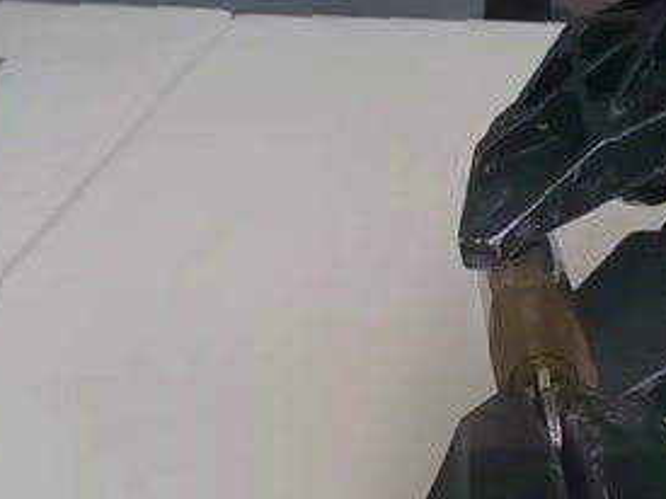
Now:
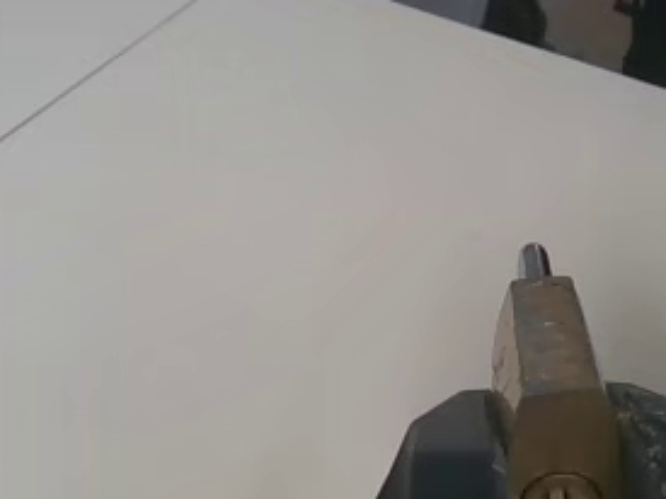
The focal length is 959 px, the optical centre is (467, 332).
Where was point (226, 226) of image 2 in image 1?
[250, 290]
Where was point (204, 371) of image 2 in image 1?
[251, 437]
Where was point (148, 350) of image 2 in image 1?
[196, 428]
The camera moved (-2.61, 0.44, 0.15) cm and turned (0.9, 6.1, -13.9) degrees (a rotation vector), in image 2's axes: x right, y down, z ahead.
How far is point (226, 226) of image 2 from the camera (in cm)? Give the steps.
Match in image 1: (250, 290)
Lens distortion: small
Corrected for the turn = (250, 290) rotated by (-0.9, -6.1, 13.9) degrees = (156, 239)
Parallax in x = 156 − 226 = -70 px
Pixels from centre = 156 − 467 = -311 px
Depth = (focal length × move right − pixels from centre × move ahead) / parallax = (959 × (-2.61) − (-311) × 0.15) / (-70) = (-2502.99 − (-46.65)) / (-70) = -2456.34 / (-70) = 35.1 cm
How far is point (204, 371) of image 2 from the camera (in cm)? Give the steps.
Match in image 1: (251, 437)
Lens distortion: small
Corrected for the turn = (251, 437) rotated by (-0.9, -6.1, 13.9) degrees = (120, 386)
Parallax in x = 120 − 204 = -84 px
Pixels from centre = 120 − 467 = -347 px
Depth = (focal length × move right − pixels from centre × move ahead) / parallax = (959 × (-2.61) − (-347) × 0.15) / (-84) = (-2502.99 − (-52.05)) / (-84) = -2450.94 / (-84) = 29.2 cm
